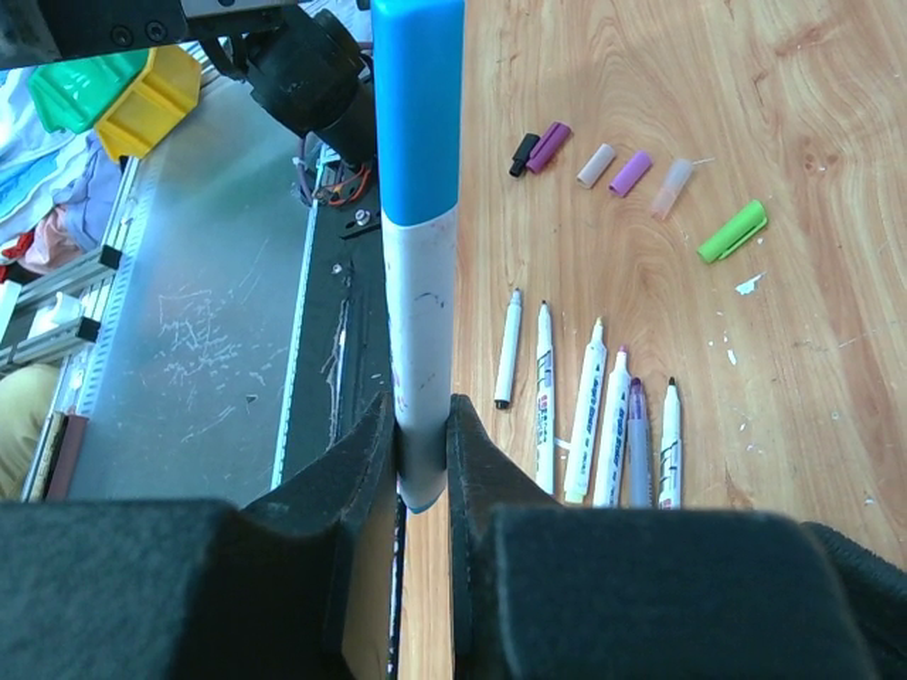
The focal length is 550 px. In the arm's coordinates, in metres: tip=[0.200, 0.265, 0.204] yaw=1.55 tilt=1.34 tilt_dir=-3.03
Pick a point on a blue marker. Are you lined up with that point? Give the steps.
Blue marker: pixel (417, 31)
Going straight down, the gripper lands at: (615, 502)
Gap right in the picture ≈ 0.052 m (measured in the arm's xy plane; from this camera angle, the point appears left of the landing spot)
Gap up in the picture ≈ 0.016 m
Picture right, in the arm's axes = (cos(yaw), sin(yaw)) = (cos(1.55), sin(1.55)) = (0.021, 1.000)
Picture up, in the arm's axes = (-sin(yaw), cos(yaw)) = (-1.000, 0.021)
Move = gap right · picture right + gap up · picture up = 0.052 · (0.021, 1.000) + 0.016 · (-1.000, 0.021) = (-0.015, 0.052) m
New position = tip + move = (0.200, 0.265) + (-0.015, 0.052) = (0.185, 0.317) m
Distance to move = √((-0.015)² + 0.052²) = 0.054 m
Lined up (within 0.02 m)? 0.054 ≥ 0.02, so no
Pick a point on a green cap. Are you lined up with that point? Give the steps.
Green cap: pixel (751, 218)
Going straight down, the gripper lands at: (615, 502)
Gap right in the picture ≈ 0.099 m
Gap up in the picture ≈ 0.145 m
Picture right, in the arm's axes = (cos(yaw), sin(yaw)) = (cos(1.55), sin(1.55)) = (0.021, 1.000)
Picture up, in the arm's axes = (-sin(yaw), cos(yaw)) = (-1.000, 0.021)
Move = gap right · picture right + gap up · picture up = 0.099 · (0.021, 1.000) + 0.145 · (-1.000, 0.021) = (-0.143, 0.102) m
New position = tip + move = (0.200, 0.265) + (-0.143, 0.102) = (0.057, 0.367) m
Distance to move = √((-0.143)² + 0.102²) = 0.176 m
Lined up (within 0.02 m)? 0.176 ≥ 0.02, so no
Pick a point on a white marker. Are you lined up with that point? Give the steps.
White marker: pixel (597, 354)
Going straight down, the gripper lands at: (615, 502)
Gap right in the picture ≈ 0.002 m
Gap up in the picture ≈ 0.084 m
Picture right, in the arm's axes = (cos(yaw), sin(yaw)) = (cos(1.55), sin(1.55)) = (0.021, 1.000)
Picture up, in the arm's axes = (-sin(yaw), cos(yaw)) = (-1.000, 0.021)
Move = gap right · picture right + gap up · picture up = 0.002 · (0.021, 1.000) + 0.084 · (-1.000, 0.021) = (-0.084, 0.004) m
New position = tip + move = (0.200, 0.265) + (-0.084, 0.004) = (0.116, 0.269) m
Distance to move = √((-0.084)² + 0.004²) = 0.084 m
Lined up (within 0.02 m)? 0.084 ≥ 0.02, so no
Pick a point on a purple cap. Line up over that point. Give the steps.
Purple cap: pixel (638, 166)
Going straight down, the gripper lands at: (615, 502)
Gap right in the picture ≈ 0.045 m
Gap up in the picture ≈ 0.209 m
Picture right, in the arm's axes = (cos(yaw), sin(yaw)) = (cos(1.55), sin(1.55)) = (0.021, 1.000)
Picture up, in the arm's axes = (-sin(yaw), cos(yaw)) = (-1.000, 0.021)
Move = gap right · picture right + gap up · picture up = 0.045 · (0.021, 1.000) + 0.209 · (-1.000, 0.021) = (-0.208, 0.049) m
New position = tip + move = (0.200, 0.265) + (-0.208, 0.049) = (-0.008, 0.314) m
Distance to move = √((-0.208)² + 0.049²) = 0.214 m
Lined up already (within 0.02 m)? 0.214 ≥ 0.02, so no
